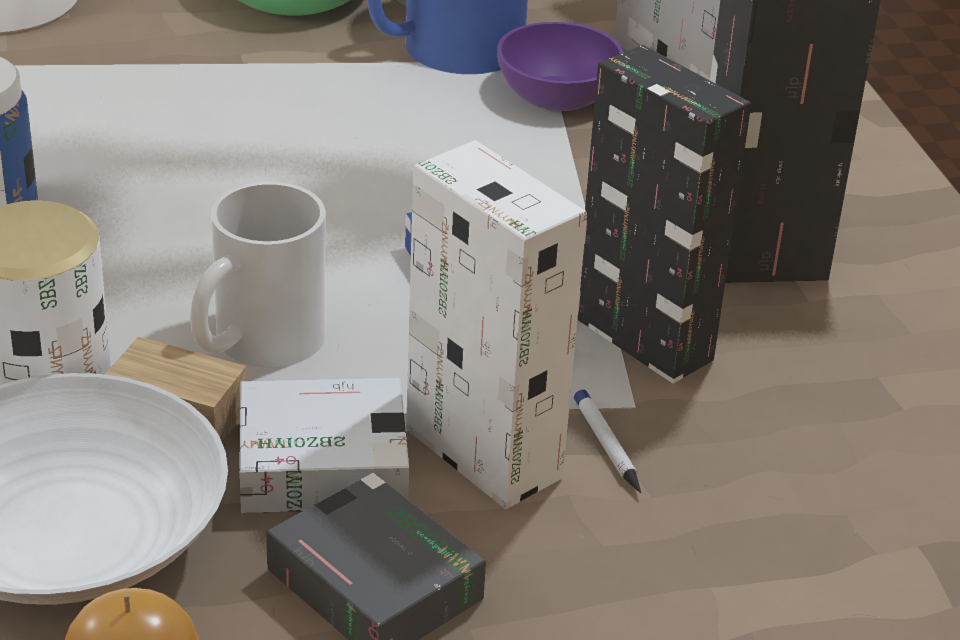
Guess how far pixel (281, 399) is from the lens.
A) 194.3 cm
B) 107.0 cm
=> B
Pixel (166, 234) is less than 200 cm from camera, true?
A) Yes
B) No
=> A
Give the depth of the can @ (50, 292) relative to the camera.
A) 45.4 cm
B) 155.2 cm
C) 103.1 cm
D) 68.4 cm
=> C
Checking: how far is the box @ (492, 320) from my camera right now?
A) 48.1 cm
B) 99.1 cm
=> B
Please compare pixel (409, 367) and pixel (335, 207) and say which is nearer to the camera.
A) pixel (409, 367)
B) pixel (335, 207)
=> A
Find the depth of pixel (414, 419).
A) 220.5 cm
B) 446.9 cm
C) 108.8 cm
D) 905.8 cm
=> C
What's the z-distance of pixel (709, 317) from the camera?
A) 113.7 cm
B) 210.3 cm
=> A
